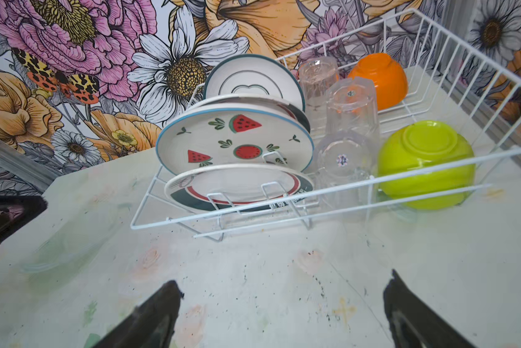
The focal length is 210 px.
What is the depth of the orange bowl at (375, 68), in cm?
36.8
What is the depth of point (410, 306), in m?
0.075
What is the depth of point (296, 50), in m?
0.457
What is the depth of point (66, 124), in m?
0.578
